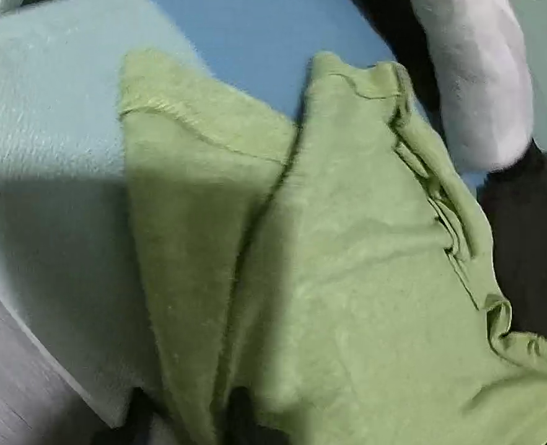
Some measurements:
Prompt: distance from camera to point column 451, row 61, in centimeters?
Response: 29.1 cm

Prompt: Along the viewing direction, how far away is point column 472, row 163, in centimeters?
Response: 33.9 cm

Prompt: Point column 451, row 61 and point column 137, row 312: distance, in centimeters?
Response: 32.2 cm

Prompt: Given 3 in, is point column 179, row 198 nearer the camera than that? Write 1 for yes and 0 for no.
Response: 0

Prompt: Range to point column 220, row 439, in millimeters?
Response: 100 mm

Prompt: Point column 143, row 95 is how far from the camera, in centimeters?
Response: 12.0 cm

